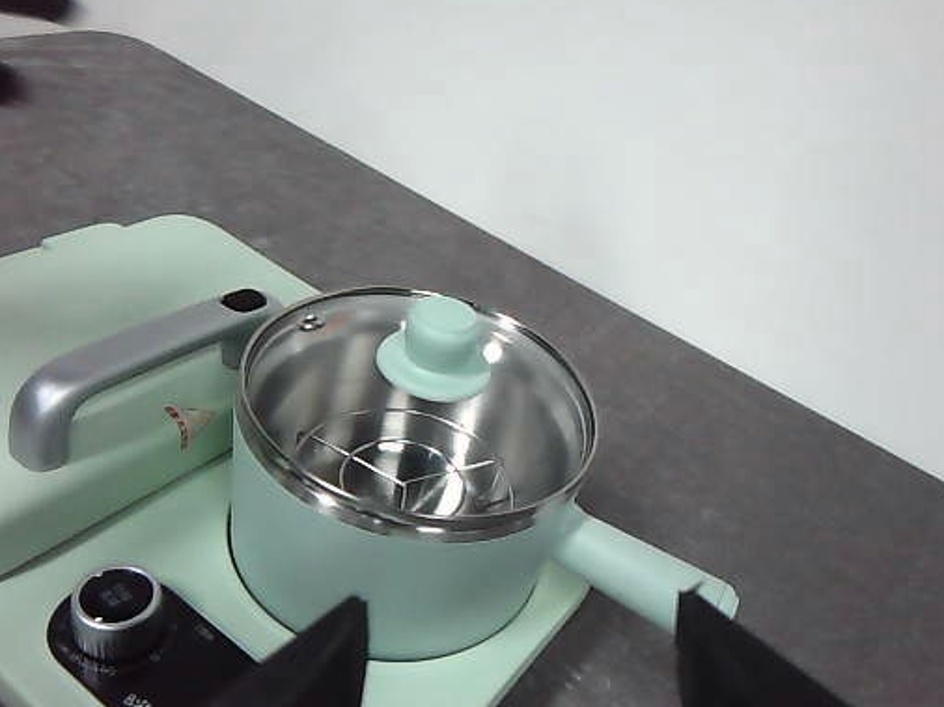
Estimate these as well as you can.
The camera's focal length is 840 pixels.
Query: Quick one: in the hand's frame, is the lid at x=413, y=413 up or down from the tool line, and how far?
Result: Down: 7.9cm.
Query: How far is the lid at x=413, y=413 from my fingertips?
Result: 31.0cm.
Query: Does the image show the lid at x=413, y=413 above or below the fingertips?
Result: Above.
